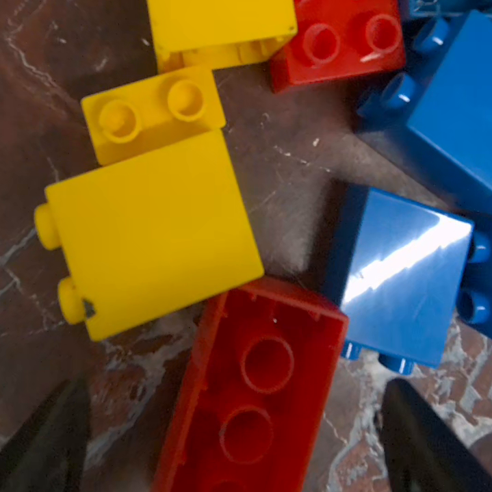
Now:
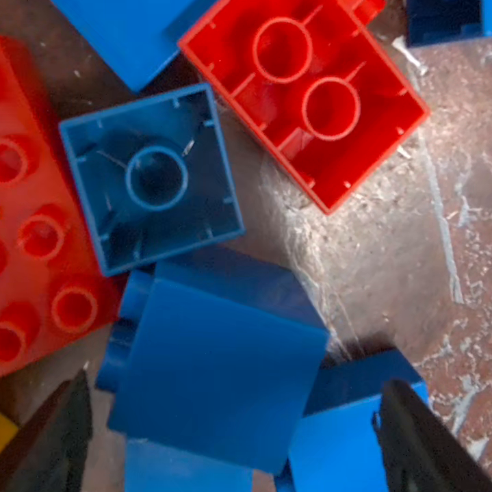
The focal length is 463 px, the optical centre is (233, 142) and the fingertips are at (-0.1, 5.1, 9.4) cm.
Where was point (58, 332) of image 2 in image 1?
[364, 50]
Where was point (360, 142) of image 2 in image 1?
out of view
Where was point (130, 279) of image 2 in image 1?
[430, 24]
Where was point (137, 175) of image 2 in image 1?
out of view
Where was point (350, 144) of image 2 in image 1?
out of view
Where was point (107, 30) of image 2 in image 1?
out of view
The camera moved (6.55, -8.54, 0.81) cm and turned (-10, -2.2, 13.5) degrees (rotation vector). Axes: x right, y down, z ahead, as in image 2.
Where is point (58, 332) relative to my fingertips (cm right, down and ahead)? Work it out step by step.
In image 1: (364, 50)
Lens distortion: small
Without the rotation = (364, 50) rotated by (10, 2.2, -13.5) degrees = (355, -72)
Parallax in y = -72 - 332 = -404 px
Pixels from centre = -72 - 142 = -214 px
Depth = (focal length * move down - pixels from centre * move ahead) / parallax = (463 * (-8.54) - (-214) * 0.81) / (-404) = (-3954.02 - (-173.34)) / (-404) = -3780.68 / (-404) = 9.4 cm
Right of the camera: about -3.5 cm
Down from the camera: about 3.6 cm
Offset = (right, down, depth) - fingertips = (-3.5, 3.6, 9.4) - (-0.1, 5.1, 9.4) = (-3.4, -1.5, 0.0) cm
Between the fingers? maybe
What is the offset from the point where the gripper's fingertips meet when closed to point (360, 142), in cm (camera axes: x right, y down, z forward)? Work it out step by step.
In image 1: out of view, so can't triangulate
Depth by eye: about 10.5 cm
Right of the camera = (x - centre x) * depth / focal length = (360 - 233) * 10.5 / 463 = 2.9 cm
Down from the camera = (y - centre y) * depth / focal length = (142 - 142) * 10.5 / 463 = 0.0 cm
Offset = (right, down, depth) - fingertips = (2.9, 0.0, 10.5) - (-0.1, 5.1, 9.4) = (3.0, -5.1, 1.1) cm
Between the fingers? no
